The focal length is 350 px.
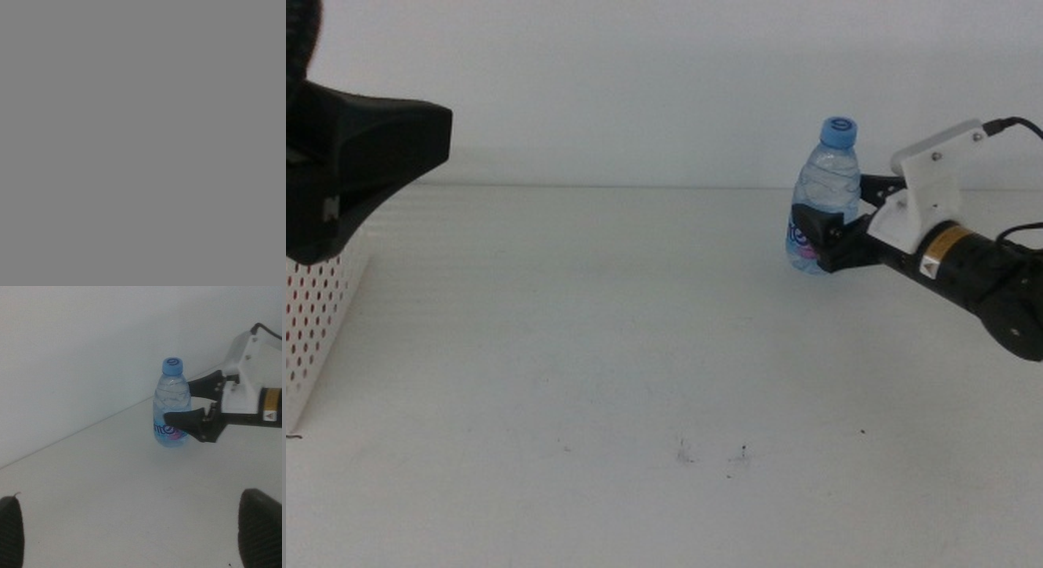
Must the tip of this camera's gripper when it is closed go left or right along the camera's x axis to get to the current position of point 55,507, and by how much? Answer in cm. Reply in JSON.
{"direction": "left", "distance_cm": 13.4}

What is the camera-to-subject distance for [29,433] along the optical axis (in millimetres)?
624

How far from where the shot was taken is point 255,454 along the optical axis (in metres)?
0.618

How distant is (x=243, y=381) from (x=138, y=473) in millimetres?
236

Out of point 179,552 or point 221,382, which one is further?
point 221,382

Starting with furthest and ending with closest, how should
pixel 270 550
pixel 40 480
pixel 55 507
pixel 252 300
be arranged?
1. pixel 252 300
2. pixel 40 480
3. pixel 55 507
4. pixel 270 550

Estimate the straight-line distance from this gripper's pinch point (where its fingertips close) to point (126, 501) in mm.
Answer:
454

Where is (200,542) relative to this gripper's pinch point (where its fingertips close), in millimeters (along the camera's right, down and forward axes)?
(85, 134, 386)

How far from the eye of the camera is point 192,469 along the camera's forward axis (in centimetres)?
60.3

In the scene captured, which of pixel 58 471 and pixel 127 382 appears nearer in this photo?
pixel 58 471

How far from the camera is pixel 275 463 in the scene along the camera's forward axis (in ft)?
1.974

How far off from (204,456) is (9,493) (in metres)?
0.340

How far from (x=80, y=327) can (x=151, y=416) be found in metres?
0.232

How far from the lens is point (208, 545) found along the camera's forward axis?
1.639ft

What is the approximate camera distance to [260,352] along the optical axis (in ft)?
2.808

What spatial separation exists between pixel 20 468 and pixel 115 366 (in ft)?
0.832

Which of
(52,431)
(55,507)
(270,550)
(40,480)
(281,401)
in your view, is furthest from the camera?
(52,431)

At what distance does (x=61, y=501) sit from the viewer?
570mm

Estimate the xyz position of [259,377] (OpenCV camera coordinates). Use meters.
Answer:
(0.256, -0.106, 0.783)

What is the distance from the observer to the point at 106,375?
65.2cm

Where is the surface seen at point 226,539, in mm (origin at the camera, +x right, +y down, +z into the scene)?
(120, 158, 505)

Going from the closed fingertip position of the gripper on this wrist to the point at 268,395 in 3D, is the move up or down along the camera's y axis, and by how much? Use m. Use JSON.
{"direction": "up", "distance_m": 0.071}

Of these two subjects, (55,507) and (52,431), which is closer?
(55,507)

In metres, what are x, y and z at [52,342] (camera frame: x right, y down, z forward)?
(-0.138, -0.132, 0.552)

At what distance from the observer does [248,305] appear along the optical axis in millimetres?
778

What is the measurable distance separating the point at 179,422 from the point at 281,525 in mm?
444

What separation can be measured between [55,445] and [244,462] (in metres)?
0.343
